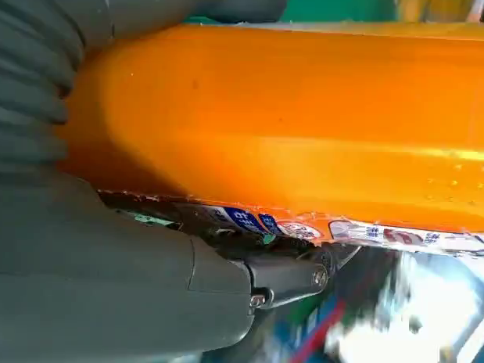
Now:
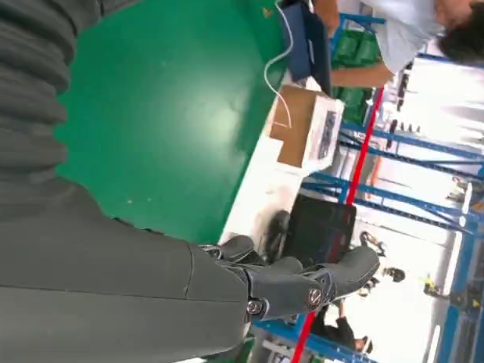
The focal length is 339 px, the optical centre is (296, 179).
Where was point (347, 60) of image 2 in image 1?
hidden
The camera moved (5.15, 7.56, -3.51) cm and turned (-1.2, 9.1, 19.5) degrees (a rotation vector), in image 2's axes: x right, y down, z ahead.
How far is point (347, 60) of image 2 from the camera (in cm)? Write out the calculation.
Same point in image 1: hidden, so can't triangulate
Estimated depth ~ 309.0 cm
